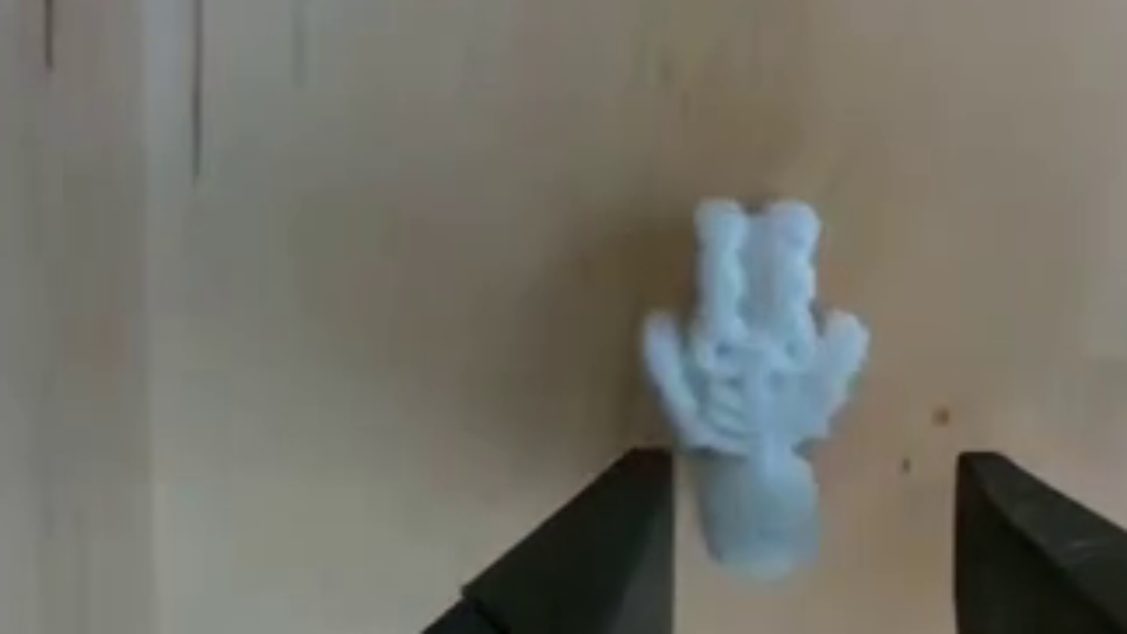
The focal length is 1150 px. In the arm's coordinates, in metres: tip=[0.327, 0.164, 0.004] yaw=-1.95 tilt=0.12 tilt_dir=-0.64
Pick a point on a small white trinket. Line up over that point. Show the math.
Small white trinket: pixel (750, 387)
Spot straight below the gripper: (837, 517)
Error right in the image ≈ -0.009 m
Error up in the image ≈ 0.014 m
Image right, in the arm's axes = (cos(yaw), sin(yaw)) = (cos(-1.95), sin(-1.95)) = (-0.370, -0.929)
Image up, in the arm's axes = (-sin(yaw), cos(yaw)) = (0.929, -0.370)
Move = error right × image right + error up × image up = -0.009 × (-0.370, -0.929) + 0.014 × (0.929, -0.370) = (0.016, 0.003) m
Target = tip + move = (0.327, 0.164) + (0.016, 0.003) = (0.343, 0.167) m
Length of the move = √(0.016² + 0.003²) = 0.016 m
Lined up already (within 0.02 m)? 0.016 < 0.02, so yes
